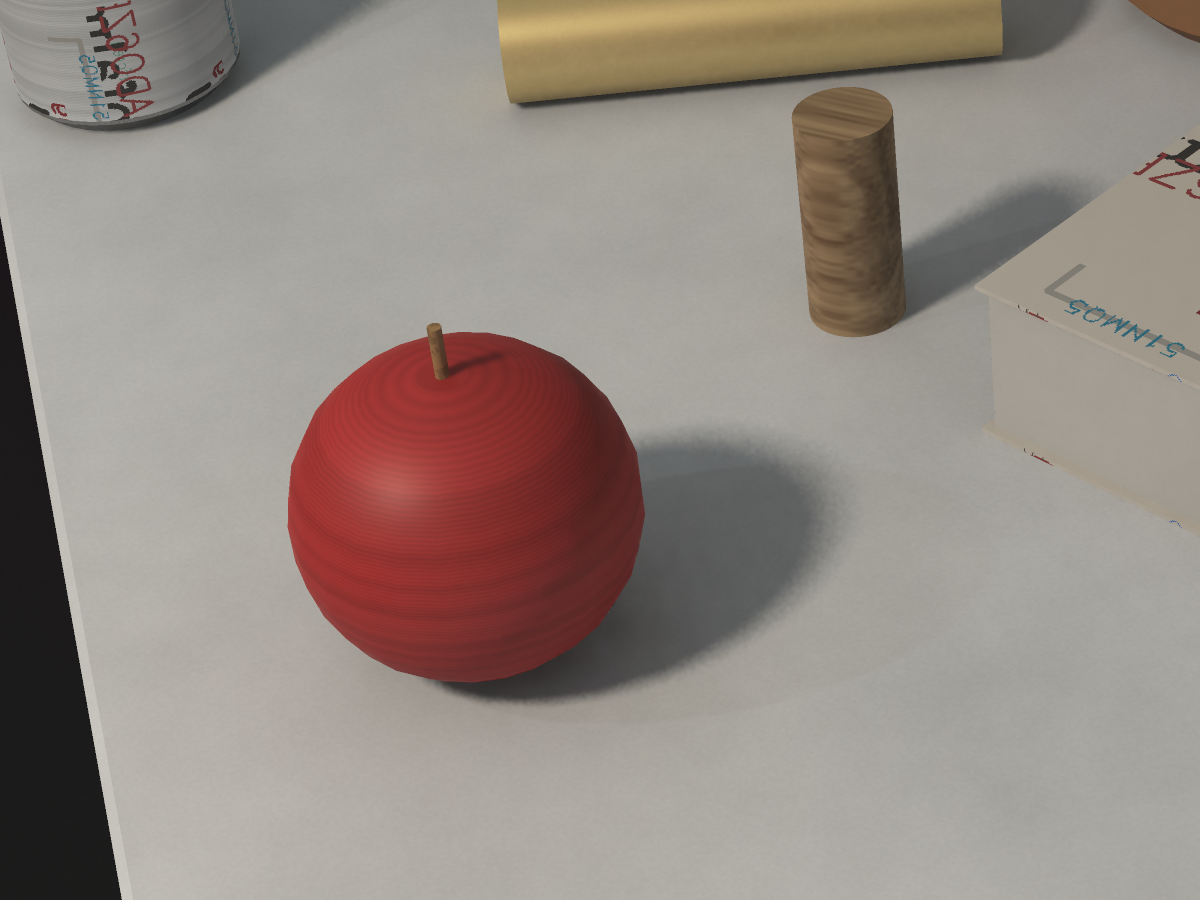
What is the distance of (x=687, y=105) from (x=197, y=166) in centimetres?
11.1

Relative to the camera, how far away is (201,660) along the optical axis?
57.5 centimetres

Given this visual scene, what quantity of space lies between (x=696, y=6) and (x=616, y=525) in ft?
0.630

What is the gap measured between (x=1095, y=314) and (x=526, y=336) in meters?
0.128

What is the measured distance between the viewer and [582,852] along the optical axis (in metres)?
0.525

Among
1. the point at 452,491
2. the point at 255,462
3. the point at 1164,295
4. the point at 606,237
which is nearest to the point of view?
the point at 452,491

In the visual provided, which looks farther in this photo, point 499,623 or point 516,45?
point 516,45

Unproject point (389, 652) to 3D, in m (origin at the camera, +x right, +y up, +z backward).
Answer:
(-0.036, -0.035, -0.541)

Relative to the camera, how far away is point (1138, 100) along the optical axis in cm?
68.7

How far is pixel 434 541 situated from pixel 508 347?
4.1 centimetres

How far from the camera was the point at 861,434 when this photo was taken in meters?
0.605

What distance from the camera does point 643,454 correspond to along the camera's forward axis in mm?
608

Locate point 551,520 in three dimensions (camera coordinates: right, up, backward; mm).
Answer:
(-8, -12, -528)

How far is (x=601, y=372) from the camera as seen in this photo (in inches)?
24.83

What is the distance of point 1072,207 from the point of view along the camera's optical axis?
2.157ft

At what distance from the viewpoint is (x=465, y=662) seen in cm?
53.8
